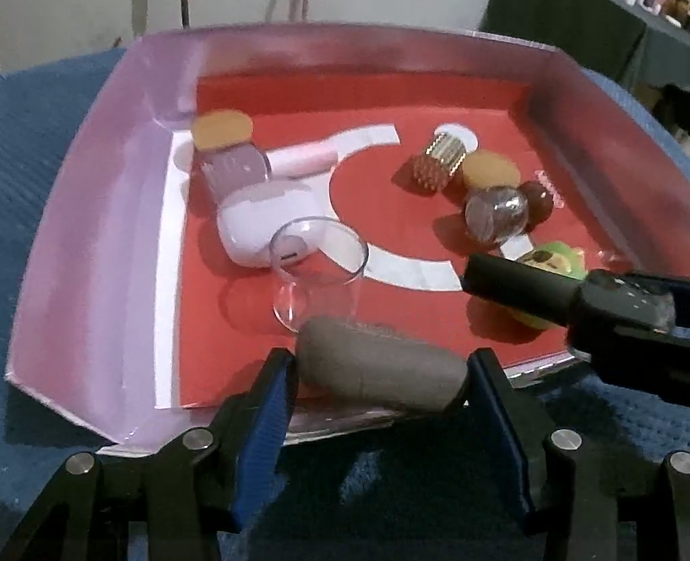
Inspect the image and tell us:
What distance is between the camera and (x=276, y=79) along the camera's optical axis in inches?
9.84

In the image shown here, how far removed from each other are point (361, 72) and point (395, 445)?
23.4 cm

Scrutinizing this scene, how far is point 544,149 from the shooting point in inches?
11.04

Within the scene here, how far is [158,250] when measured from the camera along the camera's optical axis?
0.196 meters

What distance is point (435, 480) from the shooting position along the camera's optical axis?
148 millimetres

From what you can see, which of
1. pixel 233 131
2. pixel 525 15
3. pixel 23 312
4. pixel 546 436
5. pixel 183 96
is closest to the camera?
pixel 546 436

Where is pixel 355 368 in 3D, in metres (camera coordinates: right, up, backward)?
(0.002, -0.023, -0.106)

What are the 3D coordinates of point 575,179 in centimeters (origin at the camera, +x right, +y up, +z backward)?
(16.8, 7.3, -26.6)

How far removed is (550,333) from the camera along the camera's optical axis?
0.622 feet

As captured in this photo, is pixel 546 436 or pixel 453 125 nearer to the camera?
pixel 546 436

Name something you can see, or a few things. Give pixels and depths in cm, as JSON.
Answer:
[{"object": "lilac case", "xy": [255, 227], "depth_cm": 18.1}, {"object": "grey-brown eye shadow case", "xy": [377, 362], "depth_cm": 10.7}, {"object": "dark table", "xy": [620, 17], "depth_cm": 82.2}, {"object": "shiny ball", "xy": [495, 217], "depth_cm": 20.6}, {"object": "pink-walled tray", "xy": [73, 254], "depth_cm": 13.7}, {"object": "gold studded cube", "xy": [441, 156], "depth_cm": 22.9}]

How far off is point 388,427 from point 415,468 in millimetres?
20

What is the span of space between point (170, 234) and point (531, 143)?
0.258 m

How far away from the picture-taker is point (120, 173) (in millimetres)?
198

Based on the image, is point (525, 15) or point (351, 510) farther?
point (525, 15)

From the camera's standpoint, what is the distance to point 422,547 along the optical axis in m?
0.131

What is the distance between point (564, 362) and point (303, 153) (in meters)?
0.171

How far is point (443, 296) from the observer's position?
19.9 centimetres
